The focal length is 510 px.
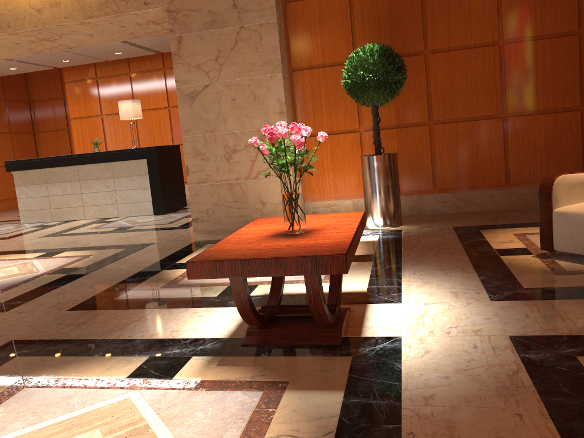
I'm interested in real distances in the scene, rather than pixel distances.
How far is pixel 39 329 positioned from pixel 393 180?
3.58 m

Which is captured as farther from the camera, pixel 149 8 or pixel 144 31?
pixel 144 31

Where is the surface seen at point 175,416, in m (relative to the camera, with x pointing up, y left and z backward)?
(-0.85, 0.46, -1.98)

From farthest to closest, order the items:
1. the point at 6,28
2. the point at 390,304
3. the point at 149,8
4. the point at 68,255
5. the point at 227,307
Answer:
the point at 6,28 → the point at 149,8 → the point at 68,255 → the point at 227,307 → the point at 390,304

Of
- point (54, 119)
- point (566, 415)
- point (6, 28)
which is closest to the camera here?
point (566, 415)

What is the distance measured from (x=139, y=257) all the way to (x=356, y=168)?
2.69 meters

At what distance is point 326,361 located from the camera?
233cm

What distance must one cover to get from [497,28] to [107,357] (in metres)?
5.12

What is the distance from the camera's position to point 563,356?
7.09 ft

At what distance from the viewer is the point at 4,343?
9.84 ft

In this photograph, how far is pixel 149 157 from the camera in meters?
8.33

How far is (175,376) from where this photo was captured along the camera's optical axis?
233 centimetres

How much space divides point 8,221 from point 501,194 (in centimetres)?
884

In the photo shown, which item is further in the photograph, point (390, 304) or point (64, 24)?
point (64, 24)

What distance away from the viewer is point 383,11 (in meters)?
5.79

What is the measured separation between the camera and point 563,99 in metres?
5.52

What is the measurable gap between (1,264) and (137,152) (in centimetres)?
332

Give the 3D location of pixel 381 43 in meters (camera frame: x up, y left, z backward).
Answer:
(1.80, -1.03, -5.84)

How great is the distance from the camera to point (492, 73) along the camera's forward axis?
5.63m

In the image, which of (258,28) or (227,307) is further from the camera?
(258,28)

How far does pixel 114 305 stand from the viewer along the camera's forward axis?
11.6ft

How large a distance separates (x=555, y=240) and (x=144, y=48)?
792 cm

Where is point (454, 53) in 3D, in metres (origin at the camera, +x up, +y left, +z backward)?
(1.63, -1.83, -5.69)
